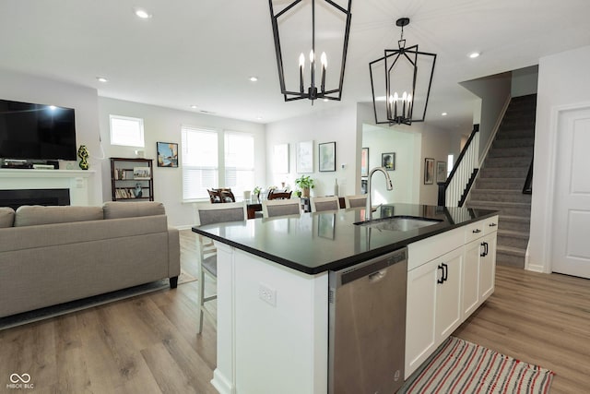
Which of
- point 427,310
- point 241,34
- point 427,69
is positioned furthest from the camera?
point 427,69

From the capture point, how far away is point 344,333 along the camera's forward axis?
3.57 feet

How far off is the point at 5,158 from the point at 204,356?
4.82 m

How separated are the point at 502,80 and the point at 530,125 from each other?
1232 mm

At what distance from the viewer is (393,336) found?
1.35 metres

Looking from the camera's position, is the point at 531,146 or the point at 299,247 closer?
the point at 299,247

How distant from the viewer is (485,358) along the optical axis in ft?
6.12

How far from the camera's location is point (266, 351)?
1237 mm

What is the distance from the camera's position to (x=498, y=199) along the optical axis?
15.6ft

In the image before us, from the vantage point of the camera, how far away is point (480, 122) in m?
5.47

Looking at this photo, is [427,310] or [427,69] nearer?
[427,310]

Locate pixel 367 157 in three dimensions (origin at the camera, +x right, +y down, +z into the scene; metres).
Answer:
(2.36, -1.29, 8.78)

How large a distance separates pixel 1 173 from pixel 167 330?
4064mm

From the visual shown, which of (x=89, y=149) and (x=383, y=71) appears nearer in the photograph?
(x=383, y=71)

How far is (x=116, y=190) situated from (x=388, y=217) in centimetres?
550

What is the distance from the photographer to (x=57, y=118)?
4516 mm

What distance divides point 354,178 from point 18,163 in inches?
230

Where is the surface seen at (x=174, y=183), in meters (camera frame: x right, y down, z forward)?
(-2.85, -0.33, 6.39)

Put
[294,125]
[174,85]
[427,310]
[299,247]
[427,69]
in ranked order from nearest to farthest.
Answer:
[299,247]
[427,310]
[427,69]
[174,85]
[294,125]

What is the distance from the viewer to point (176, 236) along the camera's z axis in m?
3.05

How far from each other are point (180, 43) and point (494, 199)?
18.0 feet

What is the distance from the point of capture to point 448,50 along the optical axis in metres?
3.30

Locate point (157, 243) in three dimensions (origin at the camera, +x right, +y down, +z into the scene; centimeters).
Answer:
(-149, 50, 291)
